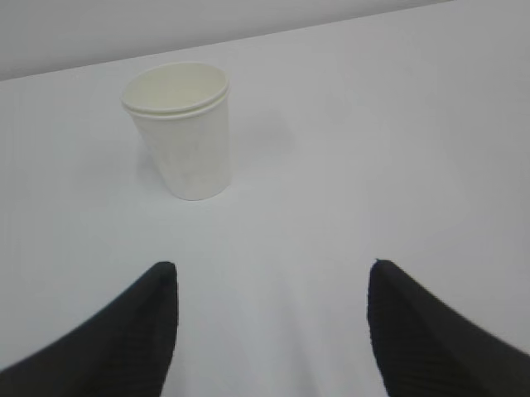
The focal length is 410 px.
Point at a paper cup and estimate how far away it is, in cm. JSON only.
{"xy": [180, 128], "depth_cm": 26.8}
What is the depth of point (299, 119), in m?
0.388
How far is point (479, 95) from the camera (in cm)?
38.7
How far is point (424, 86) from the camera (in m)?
0.410
